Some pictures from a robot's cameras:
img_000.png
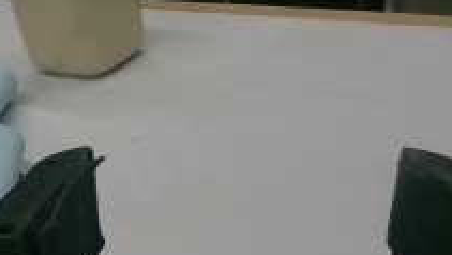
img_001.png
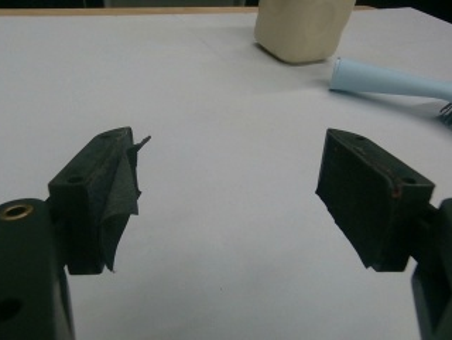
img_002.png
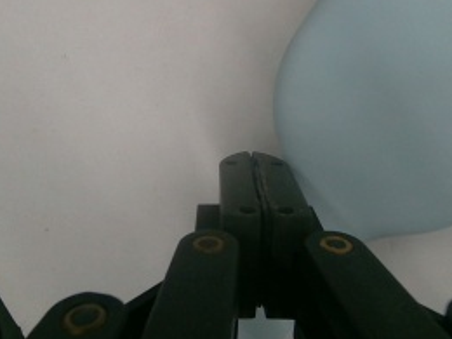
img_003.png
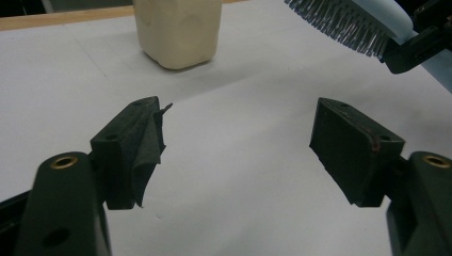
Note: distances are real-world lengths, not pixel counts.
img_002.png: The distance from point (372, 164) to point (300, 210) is 2.9 cm.
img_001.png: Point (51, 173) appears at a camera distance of 17.9 cm.
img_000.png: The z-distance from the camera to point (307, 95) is 31.6 cm.
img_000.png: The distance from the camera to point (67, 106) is 33.1 cm.
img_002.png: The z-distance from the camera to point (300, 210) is 7.9 cm.
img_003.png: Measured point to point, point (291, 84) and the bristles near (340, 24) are 12.0 cm apart.
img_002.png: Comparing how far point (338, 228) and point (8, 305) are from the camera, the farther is point (8, 305).
